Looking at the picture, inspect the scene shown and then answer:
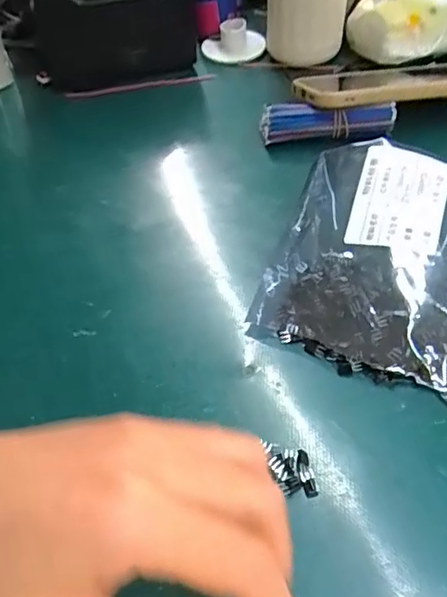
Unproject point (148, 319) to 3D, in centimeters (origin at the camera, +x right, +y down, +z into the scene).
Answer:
(-4.7, 1.4, 34.0)

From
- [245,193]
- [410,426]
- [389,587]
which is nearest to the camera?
[389,587]

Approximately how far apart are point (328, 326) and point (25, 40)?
47.6 cm

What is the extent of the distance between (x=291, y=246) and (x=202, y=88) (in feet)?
0.920

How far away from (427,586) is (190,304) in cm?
20.3

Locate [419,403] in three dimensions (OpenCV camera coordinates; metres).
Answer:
(0.101, 0.054, 0.278)

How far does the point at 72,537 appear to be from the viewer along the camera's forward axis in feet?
0.425

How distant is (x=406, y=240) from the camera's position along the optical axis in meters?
0.312

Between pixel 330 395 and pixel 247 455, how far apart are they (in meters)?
0.120

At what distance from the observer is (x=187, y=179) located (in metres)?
0.438

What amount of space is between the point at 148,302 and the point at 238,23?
1.240 ft

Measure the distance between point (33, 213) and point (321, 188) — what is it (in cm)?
21.2

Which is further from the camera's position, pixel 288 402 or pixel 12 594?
pixel 288 402

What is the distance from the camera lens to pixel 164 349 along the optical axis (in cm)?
31.9

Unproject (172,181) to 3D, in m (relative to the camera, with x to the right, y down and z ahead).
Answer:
(-0.040, -0.090, 0.439)

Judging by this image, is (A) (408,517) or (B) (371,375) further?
(B) (371,375)

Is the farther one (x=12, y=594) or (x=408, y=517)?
(x=408, y=517)

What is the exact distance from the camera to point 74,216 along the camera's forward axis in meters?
0.407

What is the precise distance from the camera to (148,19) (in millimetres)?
549

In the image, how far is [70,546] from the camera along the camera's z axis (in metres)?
0.130

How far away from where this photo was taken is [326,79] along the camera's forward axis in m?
0.532

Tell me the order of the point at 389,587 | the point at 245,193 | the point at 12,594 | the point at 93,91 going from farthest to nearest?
1. the point at 93,91
2. the point at 245,193
3. the point at 389,587
4. the point at 12,594

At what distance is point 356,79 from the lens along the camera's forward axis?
52.8 centimetres
